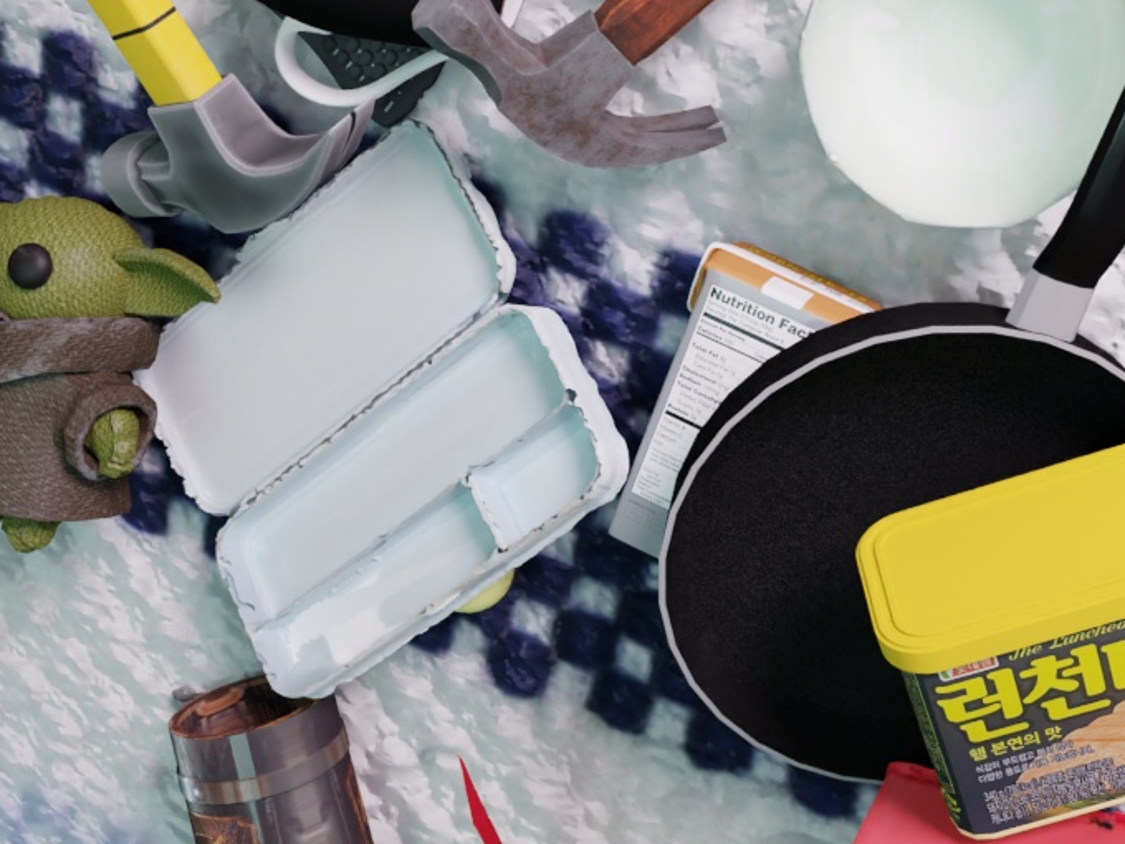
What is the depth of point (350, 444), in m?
0.635
